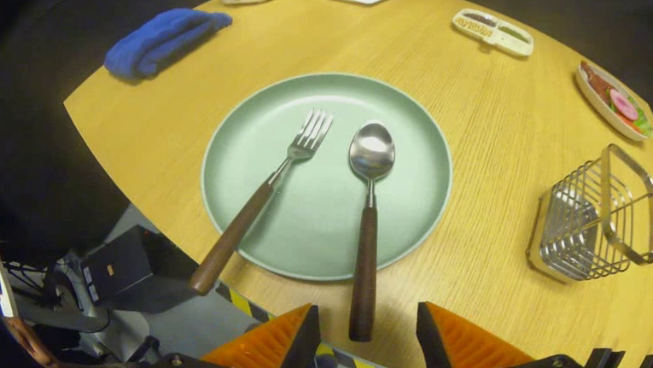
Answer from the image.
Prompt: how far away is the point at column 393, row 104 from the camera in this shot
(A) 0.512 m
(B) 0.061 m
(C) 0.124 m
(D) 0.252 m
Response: D

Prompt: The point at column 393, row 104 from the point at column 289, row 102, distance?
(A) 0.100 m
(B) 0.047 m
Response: A

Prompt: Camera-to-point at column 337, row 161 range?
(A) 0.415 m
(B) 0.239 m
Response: B

